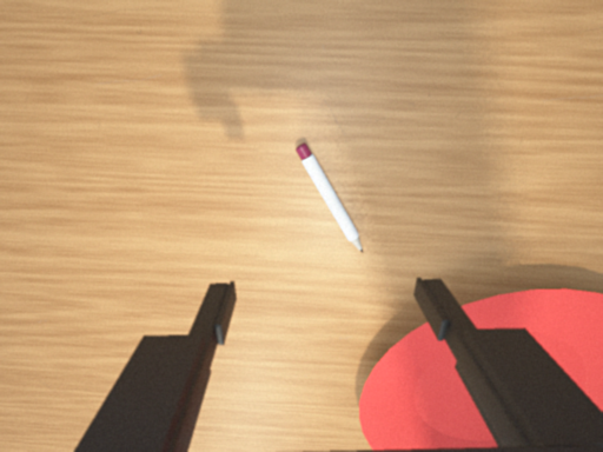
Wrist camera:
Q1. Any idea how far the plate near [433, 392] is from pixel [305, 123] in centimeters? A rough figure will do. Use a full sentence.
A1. The 3D distance between the plate near [433, 392] and pixel [305, 123] comes to 27 centimetres.

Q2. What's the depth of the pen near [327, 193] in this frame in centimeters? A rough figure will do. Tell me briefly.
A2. The pen near [327, 193] sits 21 centimetres from the camera.

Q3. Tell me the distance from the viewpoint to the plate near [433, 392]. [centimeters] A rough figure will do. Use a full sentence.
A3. The estimated depth of the plate near [433, 392] from the camera is 29 centimetres.

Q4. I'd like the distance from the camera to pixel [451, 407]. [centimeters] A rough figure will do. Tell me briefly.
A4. Pixel [451, 407] sits 30 centimetres from the camera.

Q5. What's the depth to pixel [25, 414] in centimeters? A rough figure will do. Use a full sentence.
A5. As far as I can tell, pixel [25, 414] is 34 centimetres from the camera.

